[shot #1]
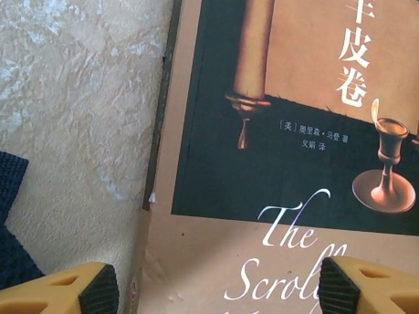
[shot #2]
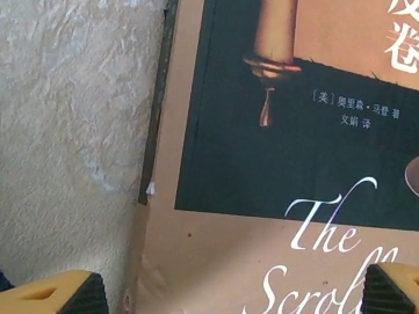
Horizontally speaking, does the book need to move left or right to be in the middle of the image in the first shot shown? left
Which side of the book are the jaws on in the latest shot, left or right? left
